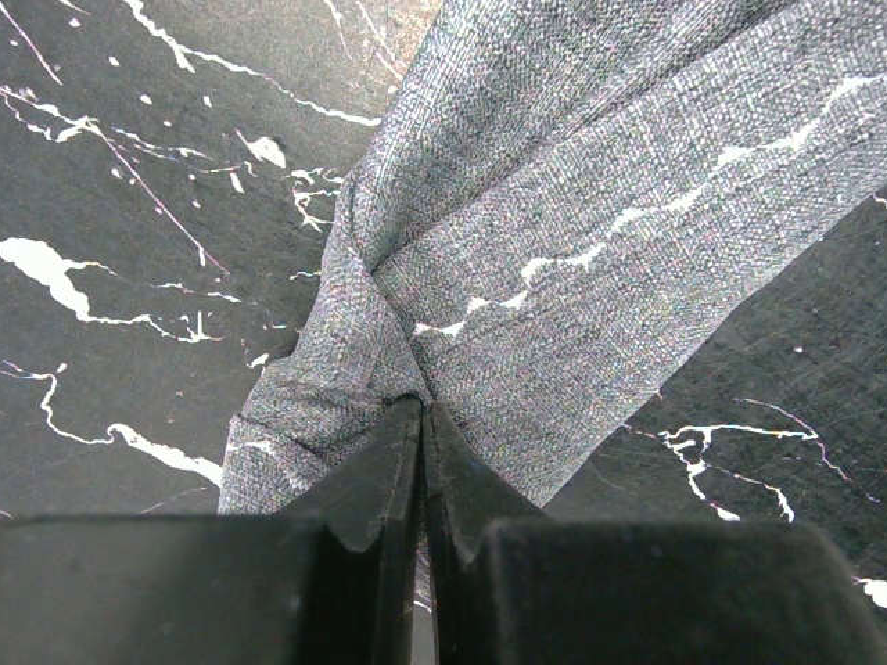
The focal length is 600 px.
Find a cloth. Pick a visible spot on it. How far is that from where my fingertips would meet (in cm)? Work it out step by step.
Where the fingertips would meet: pixel (420, 409), depth ≈ 14.9 cm
Cloth: pixel (625, 146), depth ≈ 12.0 cm
Ahead = object depth − fingertip depth = 12.0 − 14.9 = -2.9 cm
Right of the fingertips ≈ 4.2 cm
Down from the fingertips ≈ -5.6 cm
Total distance = √(ahead² + right² + down²) = √((-2.9)² + 4.2² + (-5.6)²) = 7.6 cm
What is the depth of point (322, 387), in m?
0.136
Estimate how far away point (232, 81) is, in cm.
13.9
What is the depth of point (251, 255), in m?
0.152
